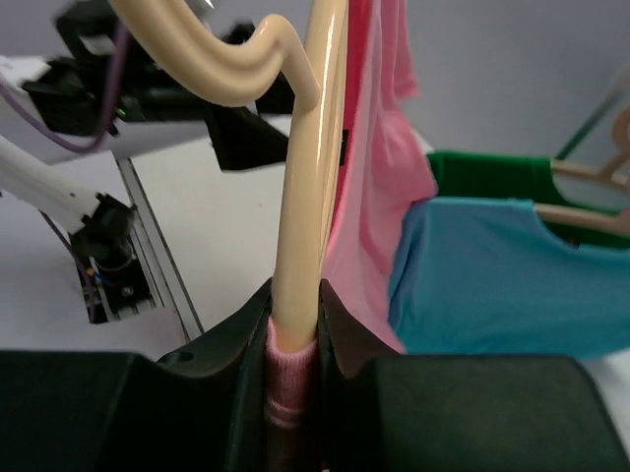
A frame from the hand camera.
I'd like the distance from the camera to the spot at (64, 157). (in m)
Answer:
0.839 m
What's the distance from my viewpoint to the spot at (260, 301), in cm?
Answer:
11.4 cm
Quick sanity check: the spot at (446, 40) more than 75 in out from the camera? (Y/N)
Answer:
N
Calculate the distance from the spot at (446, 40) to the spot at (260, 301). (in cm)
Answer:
93.3 cm
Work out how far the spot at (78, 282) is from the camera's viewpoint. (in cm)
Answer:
68.6 cm
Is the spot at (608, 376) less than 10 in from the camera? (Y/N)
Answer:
N
